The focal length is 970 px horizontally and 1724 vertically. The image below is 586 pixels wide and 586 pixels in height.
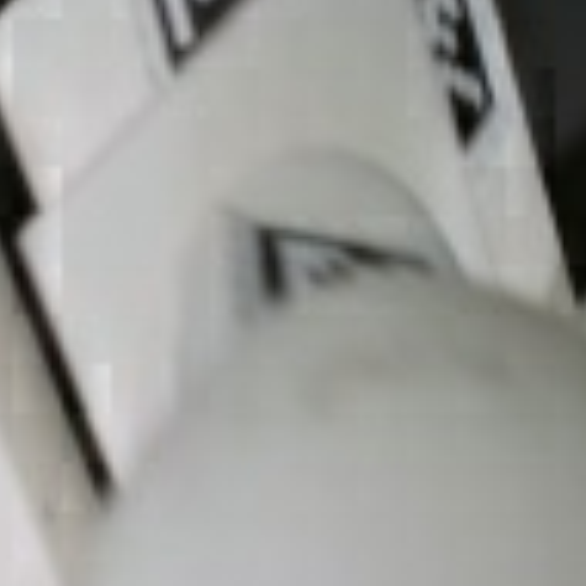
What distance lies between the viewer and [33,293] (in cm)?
19.8

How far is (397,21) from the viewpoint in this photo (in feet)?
0.424

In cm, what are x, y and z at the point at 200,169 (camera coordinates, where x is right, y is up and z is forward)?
(-1.3, 0.9, 13.1)

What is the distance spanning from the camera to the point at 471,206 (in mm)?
135

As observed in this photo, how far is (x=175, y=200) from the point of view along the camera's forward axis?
13.2cm

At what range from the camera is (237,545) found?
0.209 feet

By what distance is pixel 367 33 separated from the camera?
0.424 feet

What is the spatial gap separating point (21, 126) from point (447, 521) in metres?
0.137

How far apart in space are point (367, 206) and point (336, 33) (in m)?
0.019

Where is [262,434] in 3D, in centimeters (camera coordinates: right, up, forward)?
(-0.2, -0.6, 6.7)

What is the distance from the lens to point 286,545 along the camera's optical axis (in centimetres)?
6.2

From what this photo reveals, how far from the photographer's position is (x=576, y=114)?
19.6cm

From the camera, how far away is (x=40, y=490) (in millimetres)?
183

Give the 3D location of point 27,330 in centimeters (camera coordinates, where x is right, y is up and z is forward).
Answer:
(-5.4, -0.4, 19.6)

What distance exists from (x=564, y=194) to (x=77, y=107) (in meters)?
0.097

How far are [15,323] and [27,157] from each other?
0.067ft
